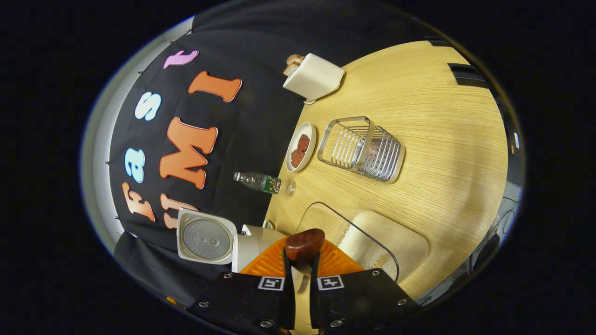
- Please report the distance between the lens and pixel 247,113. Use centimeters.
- Roughly 68.4 cm.
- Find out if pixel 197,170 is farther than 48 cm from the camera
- yes
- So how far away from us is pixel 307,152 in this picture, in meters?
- It's about 0.466 m away.
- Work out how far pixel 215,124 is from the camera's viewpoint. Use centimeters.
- 63.7 cm or so.
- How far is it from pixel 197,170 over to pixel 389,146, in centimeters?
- Looks like 82.8 cm.
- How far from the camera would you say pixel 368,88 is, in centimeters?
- Approximately 29.2 cm.
